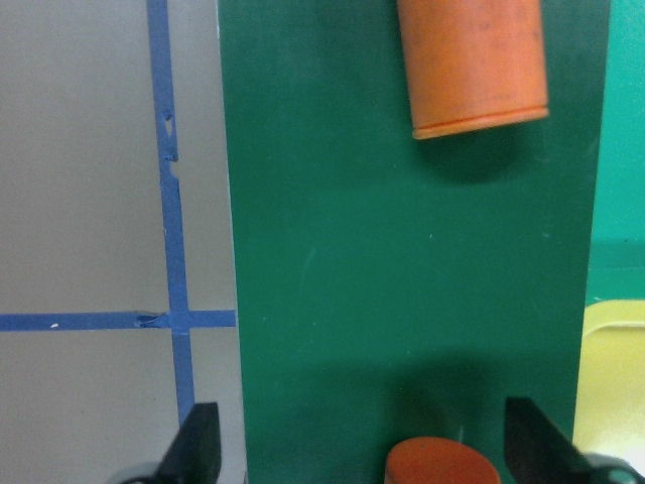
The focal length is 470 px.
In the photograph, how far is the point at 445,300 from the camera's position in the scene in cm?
19.4

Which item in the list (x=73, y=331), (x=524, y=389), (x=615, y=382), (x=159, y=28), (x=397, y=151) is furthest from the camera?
(x=615, y=382)

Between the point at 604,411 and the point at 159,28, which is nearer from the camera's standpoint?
the point at 159,28

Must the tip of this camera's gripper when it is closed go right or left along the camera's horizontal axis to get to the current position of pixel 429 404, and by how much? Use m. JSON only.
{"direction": "right", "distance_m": 0.034}

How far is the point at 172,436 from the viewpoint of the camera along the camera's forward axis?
274 mm

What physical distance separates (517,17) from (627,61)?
5.99 inches

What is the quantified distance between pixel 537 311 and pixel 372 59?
12.3cm

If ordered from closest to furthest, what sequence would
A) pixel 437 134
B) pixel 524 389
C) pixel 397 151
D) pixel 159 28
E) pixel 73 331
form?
pixel 437 134 → pixel 397 151 → pixel 524 389 → pixel 159 28 → pixel 73 331

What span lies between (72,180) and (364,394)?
18.2 cm

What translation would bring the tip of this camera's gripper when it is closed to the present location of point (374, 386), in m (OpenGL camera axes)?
(0.009, -0.004, -0.039)

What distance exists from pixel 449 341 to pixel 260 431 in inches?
3.48

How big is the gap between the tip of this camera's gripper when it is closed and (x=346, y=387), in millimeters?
38

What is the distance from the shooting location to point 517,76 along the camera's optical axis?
0.145m

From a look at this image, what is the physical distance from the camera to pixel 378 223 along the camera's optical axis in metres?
0.186

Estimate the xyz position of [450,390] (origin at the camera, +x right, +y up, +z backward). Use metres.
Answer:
(0.054, -0.064, -0.202)

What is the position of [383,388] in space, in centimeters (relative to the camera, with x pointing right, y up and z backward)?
(2.5, -6.2, -19.9)

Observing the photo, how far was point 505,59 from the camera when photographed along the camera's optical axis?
0.470 feet

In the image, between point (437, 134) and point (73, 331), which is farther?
point (73, 331)

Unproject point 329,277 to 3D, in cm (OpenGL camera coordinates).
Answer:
(0.2, -1.4, -18.8)

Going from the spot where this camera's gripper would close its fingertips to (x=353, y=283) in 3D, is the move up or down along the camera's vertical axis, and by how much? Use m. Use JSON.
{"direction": "up", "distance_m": 0.041}

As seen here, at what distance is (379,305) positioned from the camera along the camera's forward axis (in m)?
0.192

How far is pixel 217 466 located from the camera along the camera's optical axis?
0.142 meters

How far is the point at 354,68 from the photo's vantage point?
0.174 metres

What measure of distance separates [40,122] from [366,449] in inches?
8.79

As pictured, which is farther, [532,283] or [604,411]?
[604,411]

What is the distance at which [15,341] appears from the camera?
0.257 metres

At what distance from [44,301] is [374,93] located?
0.680 ft
